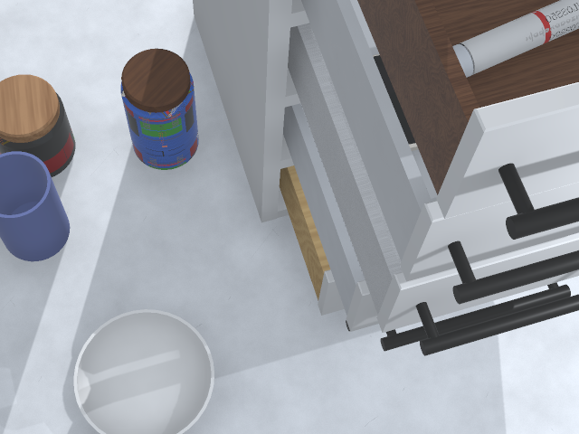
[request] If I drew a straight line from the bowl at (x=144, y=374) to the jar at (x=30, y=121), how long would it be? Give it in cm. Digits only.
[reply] 27
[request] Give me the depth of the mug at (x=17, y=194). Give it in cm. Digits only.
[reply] 99
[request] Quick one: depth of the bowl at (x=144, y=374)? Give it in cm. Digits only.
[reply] 94
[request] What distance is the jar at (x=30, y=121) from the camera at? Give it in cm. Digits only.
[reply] 95
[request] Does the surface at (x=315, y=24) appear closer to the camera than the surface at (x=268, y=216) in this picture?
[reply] Yes.
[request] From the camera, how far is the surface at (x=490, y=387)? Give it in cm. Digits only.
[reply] 96
